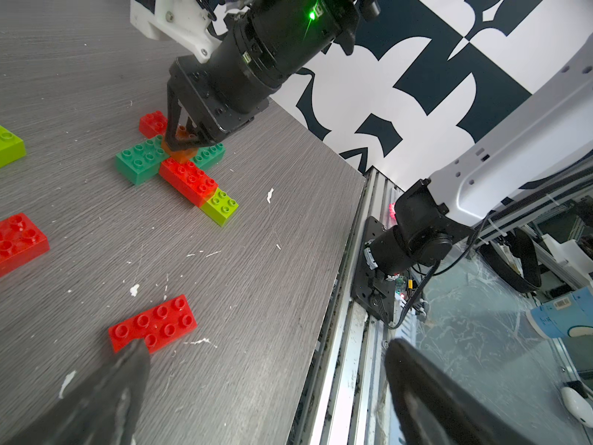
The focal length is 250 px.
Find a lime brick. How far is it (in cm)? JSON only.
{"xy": [220, 206], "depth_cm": 32.2}
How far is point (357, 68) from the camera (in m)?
0.58
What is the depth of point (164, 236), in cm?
28.2
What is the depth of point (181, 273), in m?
0.27
